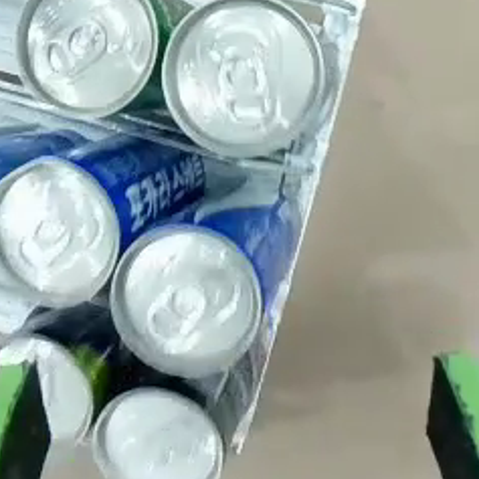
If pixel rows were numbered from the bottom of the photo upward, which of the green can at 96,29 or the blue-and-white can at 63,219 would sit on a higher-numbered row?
the green can

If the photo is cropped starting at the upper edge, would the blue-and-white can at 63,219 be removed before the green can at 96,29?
no

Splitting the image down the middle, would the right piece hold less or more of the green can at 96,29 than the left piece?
less

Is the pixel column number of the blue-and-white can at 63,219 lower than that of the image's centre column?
yes

